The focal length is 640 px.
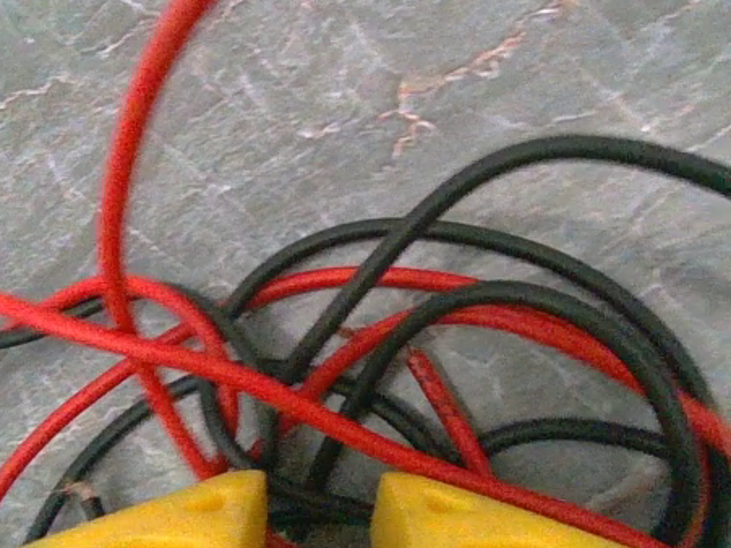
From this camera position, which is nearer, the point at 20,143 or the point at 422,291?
the point at 422,291

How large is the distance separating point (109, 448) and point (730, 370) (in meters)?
0.103

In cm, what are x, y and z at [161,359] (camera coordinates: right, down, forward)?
(-3.1, 1.3, 9.4)

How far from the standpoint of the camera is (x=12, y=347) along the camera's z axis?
4.85 inches

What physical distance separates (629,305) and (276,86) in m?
0.070

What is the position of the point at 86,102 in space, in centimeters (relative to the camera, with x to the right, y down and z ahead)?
(-5.6, -3.5, 12.4)

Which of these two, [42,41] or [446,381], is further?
[42,41]

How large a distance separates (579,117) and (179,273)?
0.074 m

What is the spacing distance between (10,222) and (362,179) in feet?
0.246

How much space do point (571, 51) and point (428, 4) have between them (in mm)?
25

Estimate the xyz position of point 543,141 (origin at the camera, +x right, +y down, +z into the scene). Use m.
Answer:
(0.027, -0.020, 0.098)

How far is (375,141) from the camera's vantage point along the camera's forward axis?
109 mm

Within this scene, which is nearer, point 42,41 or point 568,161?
point 568,161

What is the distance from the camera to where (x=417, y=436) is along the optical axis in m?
0.100

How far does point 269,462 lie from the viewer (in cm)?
10.5

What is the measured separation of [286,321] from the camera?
0.359 feet

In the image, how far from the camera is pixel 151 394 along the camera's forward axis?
108 mm

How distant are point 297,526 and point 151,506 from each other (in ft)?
0.111

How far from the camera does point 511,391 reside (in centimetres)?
9.9

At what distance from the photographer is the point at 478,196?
0.339 ft

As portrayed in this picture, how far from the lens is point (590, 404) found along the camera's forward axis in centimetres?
9.6
